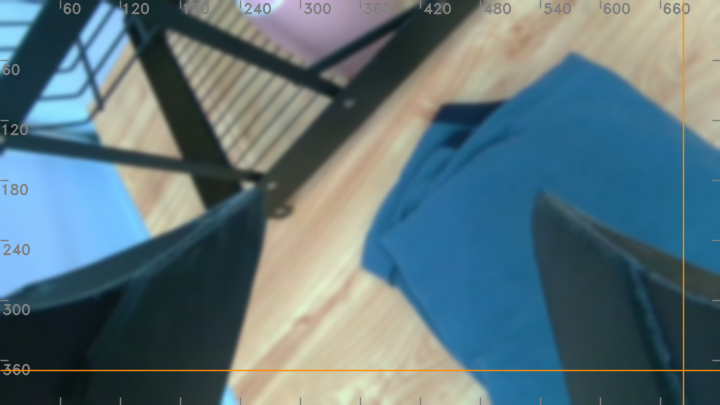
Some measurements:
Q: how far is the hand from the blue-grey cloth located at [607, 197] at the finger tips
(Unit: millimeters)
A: 175
